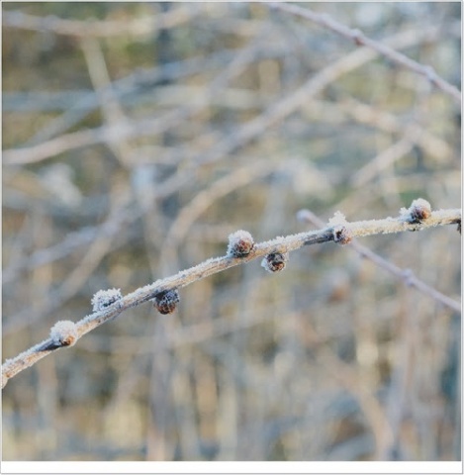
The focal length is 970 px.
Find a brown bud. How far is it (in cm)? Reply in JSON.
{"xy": [239, 243], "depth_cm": 14.3}
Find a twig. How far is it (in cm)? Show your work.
Location: (391, 267)
Opposite edges: (298, 212), (460, 309)
Span in pixels = sqrt((460 - 298)^2 + (309 - 212)^2) = 189 px
Physical span: about 3.9 cm
Distance from the camera = focal length * physical span / span in pixels = 970 * 3.9 / 189 = 20.0 cm
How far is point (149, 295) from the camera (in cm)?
14.2
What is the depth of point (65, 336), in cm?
13.9
